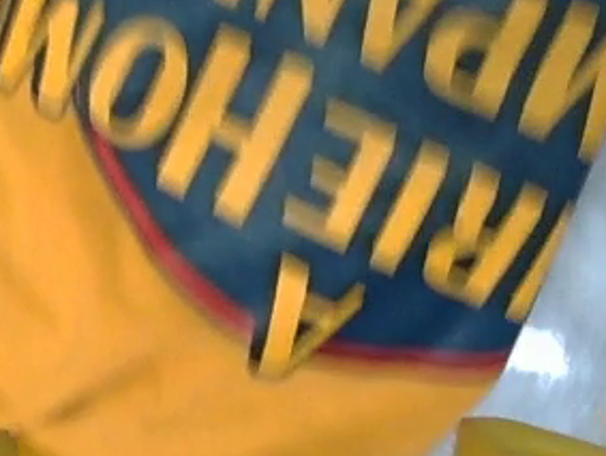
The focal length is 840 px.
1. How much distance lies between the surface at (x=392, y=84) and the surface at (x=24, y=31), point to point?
74 millimetres
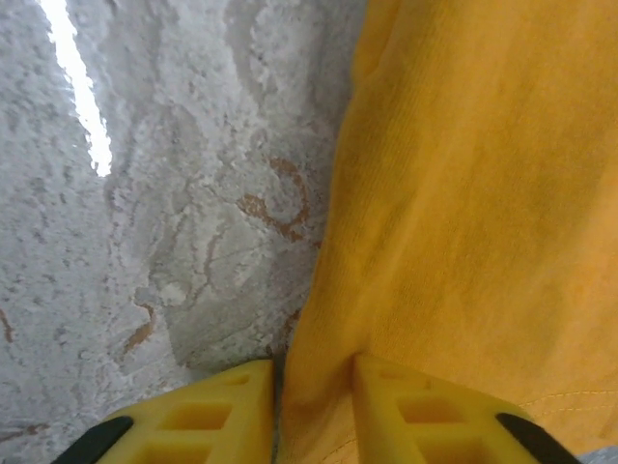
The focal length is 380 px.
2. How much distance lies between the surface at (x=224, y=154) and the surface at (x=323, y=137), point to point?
19 millimetres
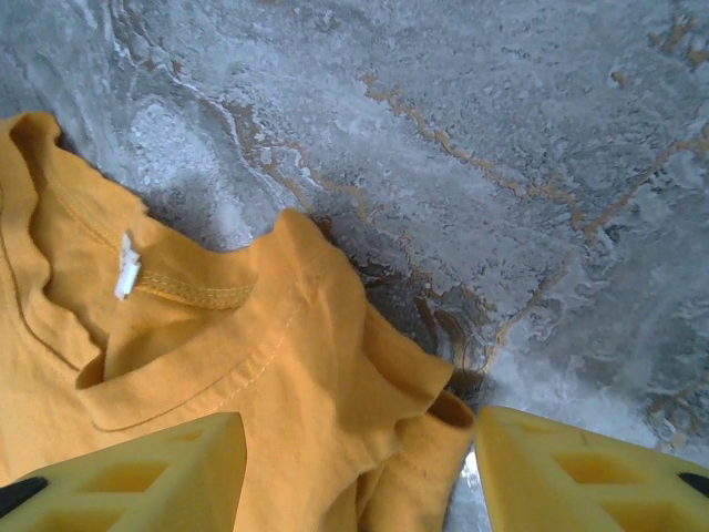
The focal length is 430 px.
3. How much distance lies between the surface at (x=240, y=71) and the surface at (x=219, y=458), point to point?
122 millimetres
